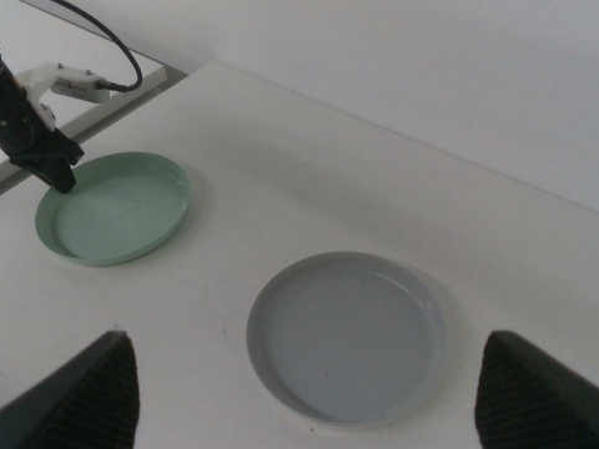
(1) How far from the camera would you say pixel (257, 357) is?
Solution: Depth: 51.7 centimeters.
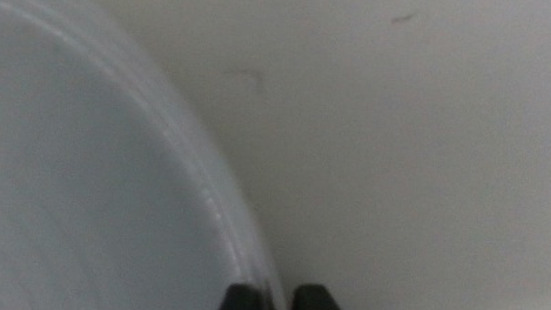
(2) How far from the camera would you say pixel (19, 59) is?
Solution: Depth: 12.7 centimeters.
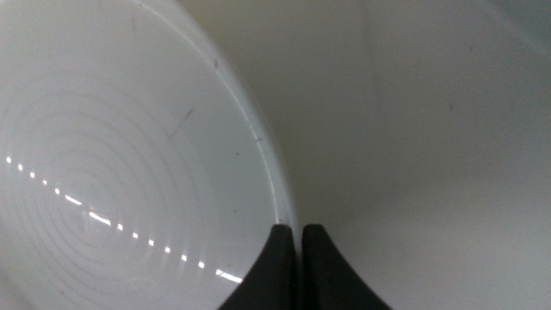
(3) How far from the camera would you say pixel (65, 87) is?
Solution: Depth: 14.3 centimeters.
